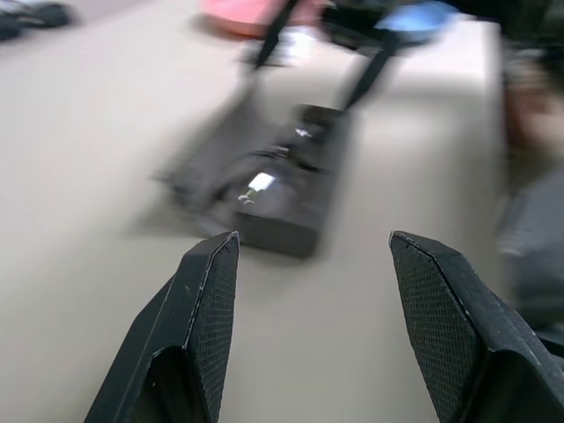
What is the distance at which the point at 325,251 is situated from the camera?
0.712 ft

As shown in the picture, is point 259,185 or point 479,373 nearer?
point 479,373

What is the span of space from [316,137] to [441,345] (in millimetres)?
216

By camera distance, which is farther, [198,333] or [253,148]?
[253,148]

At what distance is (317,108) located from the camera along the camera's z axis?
29.0 centimetres

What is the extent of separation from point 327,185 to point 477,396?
0.571 ft

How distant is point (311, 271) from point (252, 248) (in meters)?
0.040

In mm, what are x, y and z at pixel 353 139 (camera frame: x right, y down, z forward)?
(62, -64, 303)

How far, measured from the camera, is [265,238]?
0.700ft

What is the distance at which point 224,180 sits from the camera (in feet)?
0.794

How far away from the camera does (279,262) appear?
21.1 cm

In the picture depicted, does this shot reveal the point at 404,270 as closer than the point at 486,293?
No

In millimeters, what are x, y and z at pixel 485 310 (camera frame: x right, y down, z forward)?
(37, 18, 63)

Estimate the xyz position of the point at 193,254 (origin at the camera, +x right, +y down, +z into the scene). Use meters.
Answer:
(-0.020, 0.009, 0.078)

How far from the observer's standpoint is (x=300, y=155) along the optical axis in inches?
10.25

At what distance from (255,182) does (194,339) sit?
0.622ft

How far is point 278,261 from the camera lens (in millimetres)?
211

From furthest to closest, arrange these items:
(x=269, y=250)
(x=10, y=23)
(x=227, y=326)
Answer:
(x=10, y=23) → (x=269, y=250) → (x=227, y=326)

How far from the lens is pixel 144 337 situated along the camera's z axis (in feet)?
0.202

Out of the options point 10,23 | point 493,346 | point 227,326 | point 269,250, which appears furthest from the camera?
point 10,23

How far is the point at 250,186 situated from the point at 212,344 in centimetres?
17.8

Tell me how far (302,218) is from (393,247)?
0.103 meters

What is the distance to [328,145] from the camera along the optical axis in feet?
0.833
